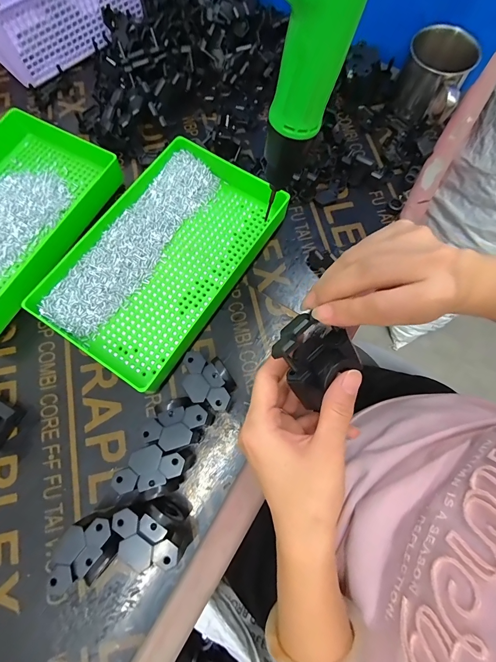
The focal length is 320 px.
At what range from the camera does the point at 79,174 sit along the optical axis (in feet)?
1.22

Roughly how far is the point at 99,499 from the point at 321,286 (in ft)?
0.87

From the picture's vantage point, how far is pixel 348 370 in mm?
224

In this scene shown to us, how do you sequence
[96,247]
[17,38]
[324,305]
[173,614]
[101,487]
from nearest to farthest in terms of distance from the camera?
[324,305] < [173,614] < [101,487] < [96,247] < [17,38]

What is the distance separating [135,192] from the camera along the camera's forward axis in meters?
0.34

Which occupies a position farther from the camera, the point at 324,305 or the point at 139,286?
the point at 139,286

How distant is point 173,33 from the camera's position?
1.306ft

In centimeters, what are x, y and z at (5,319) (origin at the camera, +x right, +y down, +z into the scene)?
(-24.9, -1.2, 32.8)

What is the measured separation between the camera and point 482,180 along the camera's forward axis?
630 millimetres

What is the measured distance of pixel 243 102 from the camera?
1.366 feet

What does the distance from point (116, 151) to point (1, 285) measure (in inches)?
8.13

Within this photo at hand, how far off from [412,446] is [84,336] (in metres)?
0.34

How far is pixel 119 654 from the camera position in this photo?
250 mm

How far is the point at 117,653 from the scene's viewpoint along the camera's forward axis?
0.25 m

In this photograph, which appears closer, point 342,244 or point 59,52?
point 342,244

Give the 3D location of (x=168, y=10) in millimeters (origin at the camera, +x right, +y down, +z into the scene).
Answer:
(-99, -396, 394)

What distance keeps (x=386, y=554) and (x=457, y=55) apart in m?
0.53

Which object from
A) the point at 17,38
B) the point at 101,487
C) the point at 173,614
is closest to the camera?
the point at 173,614

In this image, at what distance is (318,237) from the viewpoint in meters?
0.36

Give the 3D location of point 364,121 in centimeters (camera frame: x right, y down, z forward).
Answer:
(15.0, -26.8, 40.9)

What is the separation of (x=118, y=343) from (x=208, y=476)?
0.500 ft

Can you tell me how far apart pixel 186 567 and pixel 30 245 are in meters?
0.35

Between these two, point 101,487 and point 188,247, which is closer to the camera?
point 101,487
